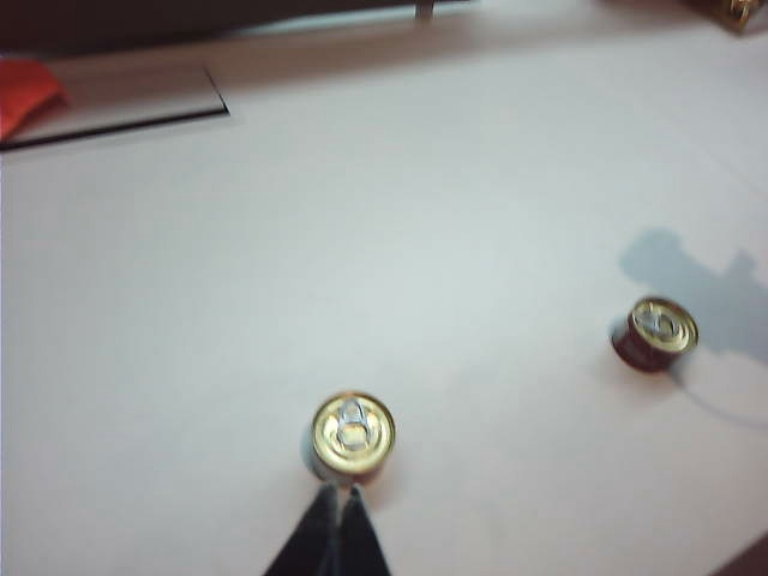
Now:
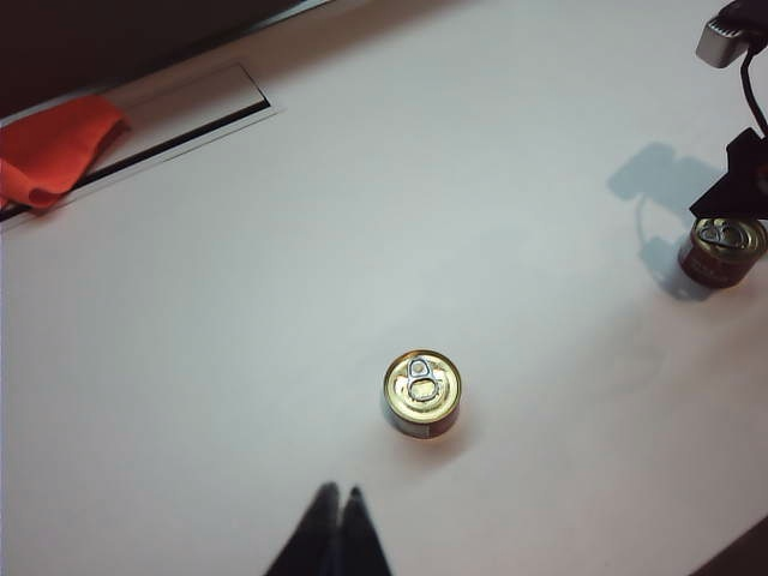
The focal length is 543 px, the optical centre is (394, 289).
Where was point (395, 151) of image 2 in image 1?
[352, 185]
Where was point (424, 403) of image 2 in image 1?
[351, 451]
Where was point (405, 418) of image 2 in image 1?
[329, 464]
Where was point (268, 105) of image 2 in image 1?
[226, 112]
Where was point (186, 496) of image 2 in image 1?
[54, 524]
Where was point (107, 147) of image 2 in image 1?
[37, 116]
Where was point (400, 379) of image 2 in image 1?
[330, 421]
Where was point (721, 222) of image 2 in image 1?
[659, 310]
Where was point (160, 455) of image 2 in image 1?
[30, 471]
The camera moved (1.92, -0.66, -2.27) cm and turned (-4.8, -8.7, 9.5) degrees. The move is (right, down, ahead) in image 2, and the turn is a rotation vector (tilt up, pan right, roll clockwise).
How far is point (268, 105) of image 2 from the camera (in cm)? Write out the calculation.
Match in image 1: (226, 112)
Lens distortion: small
Without the rotation = (226, 112) rotated by (4.8, 8.7, -9.5) degrees = (279, 92)
Parallax in y = 92 − 105 = -13 px
Pixels from centre = 92 − 289 = -197 px
Depth = (focal length × move down − pixels from centre × move ahead) ÷ parallax = (543 × (-0.66) − (-197) × (-2.27)) ÷ (-13) = (-358.38 − 447.19) ÷ (-13) = -805.57 ÷ (-13) = 62.0 cm
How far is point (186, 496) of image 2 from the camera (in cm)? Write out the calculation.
Match in image 1: (54, 524)
Lens distortion: small
Without the rotation = (54, 524) rotated by (4.8, 8.7, -9.5) degrees = (202, 498)
Parallax in x = 202 − 186 = 16 px
Pixels from centre = 202 − 394 = -192 px
Depth = (focal length × move right − pixels from centre × move ahead) ÷ parallax = (543 × 1.92 − (-192) × (-2.27)) ÷ 16 = (1042.56 − 435.84) ÷ 16 = 606.72 ÷ 16 = 37.9 cm
